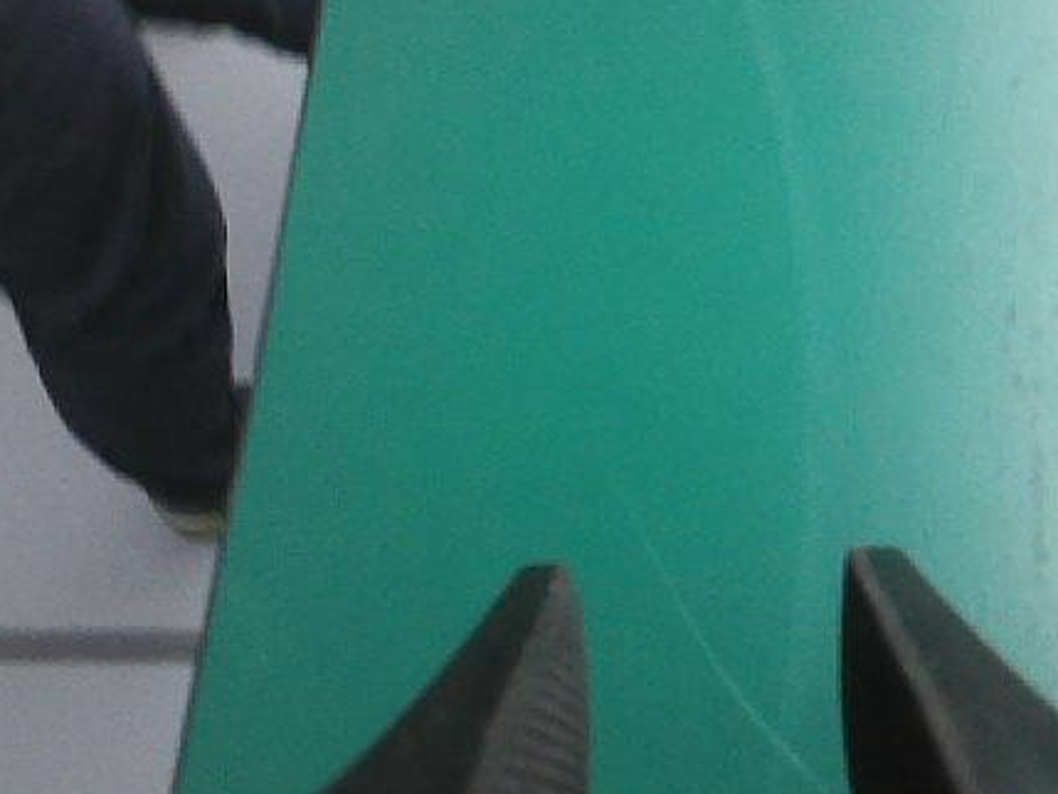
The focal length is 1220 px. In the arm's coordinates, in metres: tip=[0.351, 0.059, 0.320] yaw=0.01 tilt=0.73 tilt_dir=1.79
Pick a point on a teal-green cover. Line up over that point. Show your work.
Teal-green cover: pixel (531, 168)
Spot straight below the gripper: (869, 724)
Gap right in the image ≈ -0.109 m
Gap up in the image ≈ 0.198 m
Image right, in the arm's axes = (cos(yaw), sin(yaw)) = (cos(0.01), sin(0.01)) = (1.000, 0.010)
Image up, in the arm's axes = (-sin(yaw), cos(yaw)) = (-0.010, 1.000)
Move = gap right * image right + gap up * image up = -0.109 * (1.000, 0.010) + 0.198 * (-0.010, 1.000) = (-0.111, 0.197) m
New position = tip + move = (0.351, 0.059) + (-0.111, 0.197) = (0.240, 0.256) m
Distance to move = sqrt((-0.111)^2 + 0.197^2) = 0.226 m
Lined up before the move (within 0.02 m)? 0.226 >= 0.02, so no
